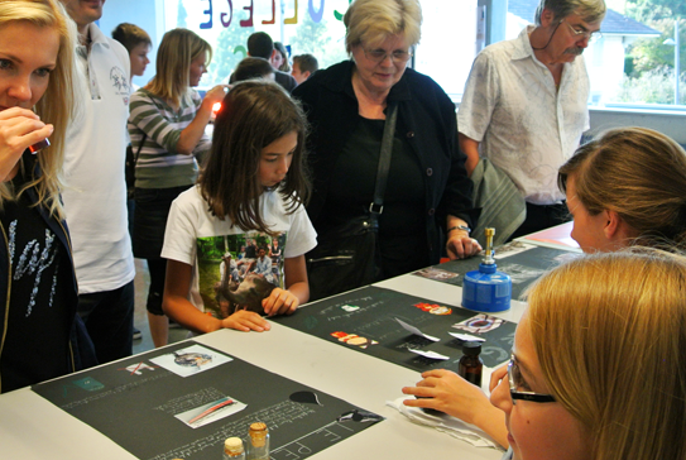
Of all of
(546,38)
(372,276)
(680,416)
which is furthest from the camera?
(546,38)

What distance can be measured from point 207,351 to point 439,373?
0.53 meters

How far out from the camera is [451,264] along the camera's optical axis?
2355mm

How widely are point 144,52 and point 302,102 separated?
2.25 metres

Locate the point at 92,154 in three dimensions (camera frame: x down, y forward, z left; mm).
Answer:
(-215, 2084, 716)

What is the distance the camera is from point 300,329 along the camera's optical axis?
5.77 feet

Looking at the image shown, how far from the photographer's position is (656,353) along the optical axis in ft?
2.45

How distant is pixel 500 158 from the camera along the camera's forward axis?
2.86m

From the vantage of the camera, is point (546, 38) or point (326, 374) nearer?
point (326, 374)

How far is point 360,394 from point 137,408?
0.42 metres

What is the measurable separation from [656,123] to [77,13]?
4.17 metres

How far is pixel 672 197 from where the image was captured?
1.51 metres

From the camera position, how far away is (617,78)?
533 centimetres

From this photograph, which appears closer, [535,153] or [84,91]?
[84,91]

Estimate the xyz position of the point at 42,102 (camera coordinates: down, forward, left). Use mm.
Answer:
(-255, 1462, 604)

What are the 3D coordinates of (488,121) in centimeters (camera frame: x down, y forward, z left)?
(-41, 283, -55)

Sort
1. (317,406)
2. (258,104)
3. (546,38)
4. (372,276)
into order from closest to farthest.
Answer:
(317,406), (258,104), (372,276), (546,38)

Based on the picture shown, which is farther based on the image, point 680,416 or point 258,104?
point 258,104

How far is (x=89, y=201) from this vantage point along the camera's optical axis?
2.09m

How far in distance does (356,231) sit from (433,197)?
0.30 meters

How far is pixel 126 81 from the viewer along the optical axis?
2.30m

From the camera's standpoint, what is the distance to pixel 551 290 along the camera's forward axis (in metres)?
0.82

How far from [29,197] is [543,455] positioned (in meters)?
1.08
